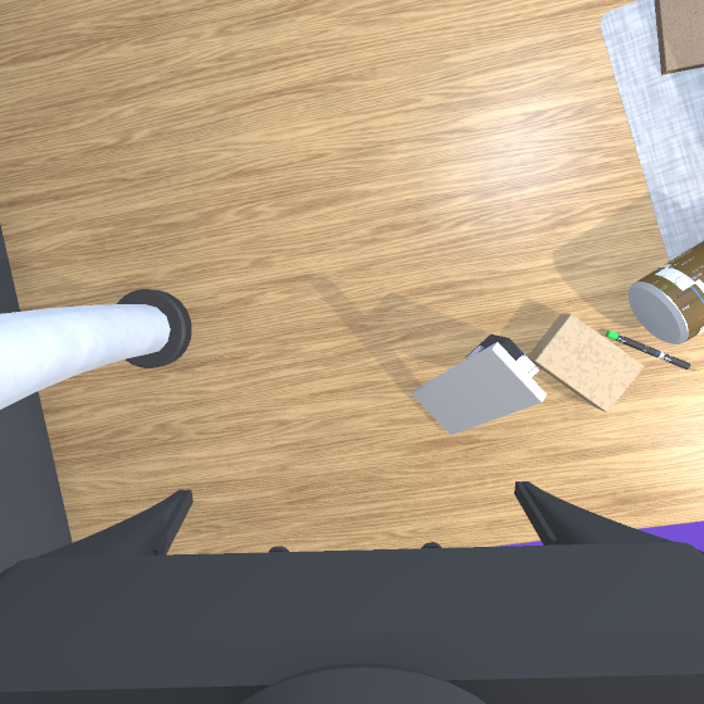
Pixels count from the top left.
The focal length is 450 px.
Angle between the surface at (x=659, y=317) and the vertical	0°
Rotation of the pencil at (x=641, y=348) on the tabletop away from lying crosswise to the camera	23°
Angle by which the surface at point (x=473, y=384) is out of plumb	40°
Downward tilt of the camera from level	83°
